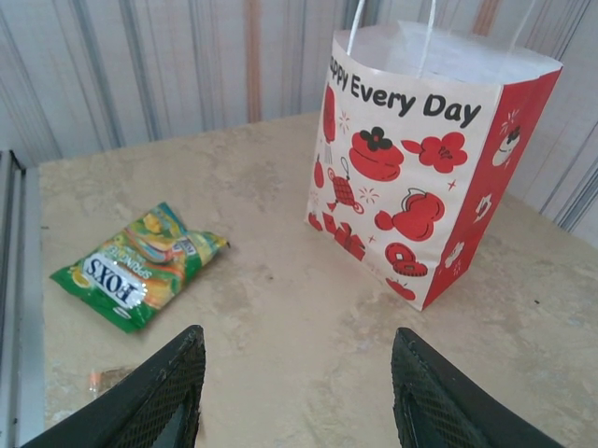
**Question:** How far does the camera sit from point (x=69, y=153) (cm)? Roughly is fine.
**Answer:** ~71 cm

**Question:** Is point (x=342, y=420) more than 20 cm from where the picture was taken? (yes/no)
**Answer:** yes

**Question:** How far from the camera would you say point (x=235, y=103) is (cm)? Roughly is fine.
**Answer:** ~81 cm

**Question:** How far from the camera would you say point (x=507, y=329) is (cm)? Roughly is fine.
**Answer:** ~42 cm

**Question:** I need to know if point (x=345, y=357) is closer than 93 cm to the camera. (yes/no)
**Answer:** yes

